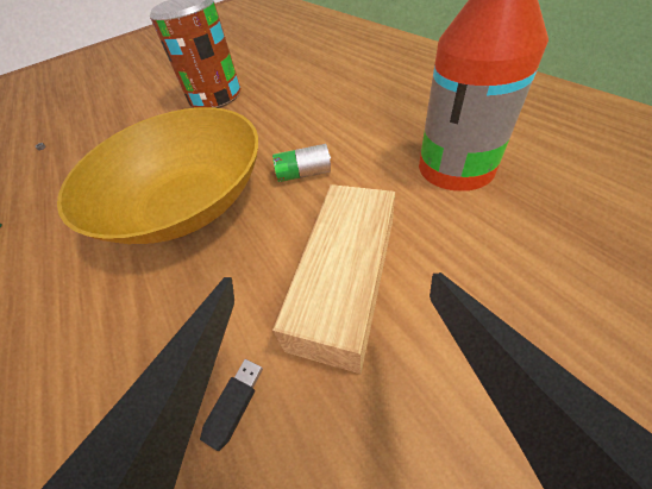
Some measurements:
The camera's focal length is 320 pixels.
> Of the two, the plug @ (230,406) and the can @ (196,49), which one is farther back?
The can
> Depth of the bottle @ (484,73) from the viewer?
About 19.3 centimetres
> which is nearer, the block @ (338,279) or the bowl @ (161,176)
The block
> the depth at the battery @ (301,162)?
About 27.7 centimetres
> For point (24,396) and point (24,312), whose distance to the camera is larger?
Point (24,312)
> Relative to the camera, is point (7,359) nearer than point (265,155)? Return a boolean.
True
